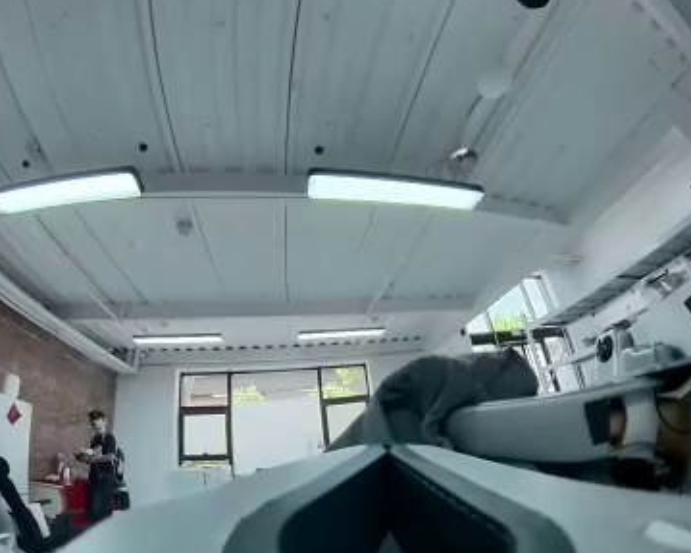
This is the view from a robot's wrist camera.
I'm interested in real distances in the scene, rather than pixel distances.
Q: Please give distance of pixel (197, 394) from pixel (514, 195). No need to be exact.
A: Roughly 5.8 metres.
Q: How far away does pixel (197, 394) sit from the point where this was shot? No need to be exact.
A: Roughly 4.9 metres.
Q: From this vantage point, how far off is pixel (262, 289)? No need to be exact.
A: Roughly 3.5 metres.
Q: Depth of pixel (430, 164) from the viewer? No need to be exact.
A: Roughly 2.0 metres.
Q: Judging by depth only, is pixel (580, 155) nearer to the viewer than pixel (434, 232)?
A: Yes.
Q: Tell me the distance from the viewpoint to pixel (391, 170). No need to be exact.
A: Roughly 2.1 metres.
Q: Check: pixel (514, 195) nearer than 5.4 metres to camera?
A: Yes.
